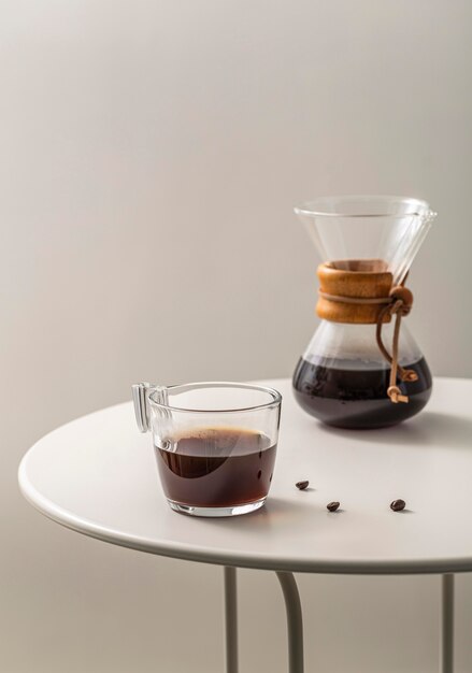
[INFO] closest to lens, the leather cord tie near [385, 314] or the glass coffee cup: The glass coffee cup
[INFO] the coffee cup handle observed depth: 118 centimeters
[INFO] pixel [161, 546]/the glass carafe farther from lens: The glass carafe
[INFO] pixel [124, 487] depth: 120 centimeters
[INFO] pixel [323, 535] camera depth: 109 centimeters
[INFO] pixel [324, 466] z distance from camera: 125 centimeters
